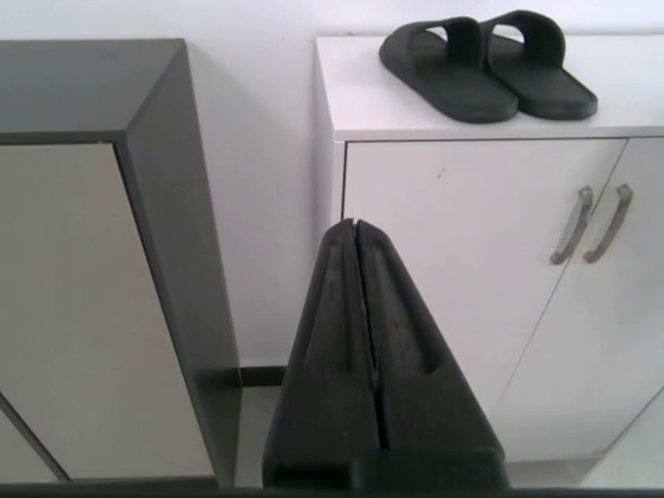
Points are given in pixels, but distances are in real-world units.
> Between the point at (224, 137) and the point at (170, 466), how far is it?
0.504 meters
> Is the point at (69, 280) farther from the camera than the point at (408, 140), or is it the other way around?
the point at (69, 280)
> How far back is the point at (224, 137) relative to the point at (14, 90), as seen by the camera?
0.223 meters
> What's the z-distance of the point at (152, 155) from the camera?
0.399 meters
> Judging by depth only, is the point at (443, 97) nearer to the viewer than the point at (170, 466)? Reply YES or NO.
YES
